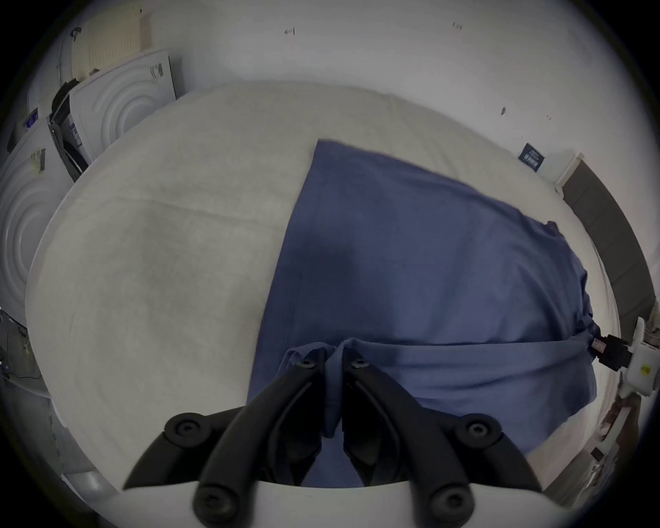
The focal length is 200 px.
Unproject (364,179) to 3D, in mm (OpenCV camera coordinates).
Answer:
(36, -89, 193)

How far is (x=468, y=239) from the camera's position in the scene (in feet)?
0.633

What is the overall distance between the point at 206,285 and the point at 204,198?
0.318 ft

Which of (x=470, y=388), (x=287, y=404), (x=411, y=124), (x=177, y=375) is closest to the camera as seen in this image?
(x=287, y=404)

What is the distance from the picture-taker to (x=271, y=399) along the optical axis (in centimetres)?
6.5

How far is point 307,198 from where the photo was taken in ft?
0.567

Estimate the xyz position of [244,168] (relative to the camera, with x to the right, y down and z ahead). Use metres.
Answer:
(-0.095, -0.107, 0.189)

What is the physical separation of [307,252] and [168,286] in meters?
0.115

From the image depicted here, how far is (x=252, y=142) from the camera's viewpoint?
22.0 cm

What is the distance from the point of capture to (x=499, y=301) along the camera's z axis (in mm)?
161

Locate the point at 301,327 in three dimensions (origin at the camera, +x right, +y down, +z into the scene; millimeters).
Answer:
(-19, 43, 129)

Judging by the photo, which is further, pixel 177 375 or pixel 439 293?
pixel 439 293

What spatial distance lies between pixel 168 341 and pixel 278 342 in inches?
3.21

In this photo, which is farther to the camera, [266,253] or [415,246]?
[415,246]

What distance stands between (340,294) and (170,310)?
13.0cm

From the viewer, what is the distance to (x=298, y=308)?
0.422 feet

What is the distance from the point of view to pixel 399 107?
0.444 m

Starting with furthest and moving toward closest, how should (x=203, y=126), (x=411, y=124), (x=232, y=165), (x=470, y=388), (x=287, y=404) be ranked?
1. (x=411, y=124)
2. (x=203, y=126)
3. (x=232, y=165)
4. (x=470, y=388)
5. (x=287, y=404)

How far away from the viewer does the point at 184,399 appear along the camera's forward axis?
83mm

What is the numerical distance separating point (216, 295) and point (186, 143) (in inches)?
11.11

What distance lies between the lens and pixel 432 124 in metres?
0.403

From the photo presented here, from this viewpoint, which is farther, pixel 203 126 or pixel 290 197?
pixel 203 126

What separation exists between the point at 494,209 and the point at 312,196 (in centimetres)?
27.9
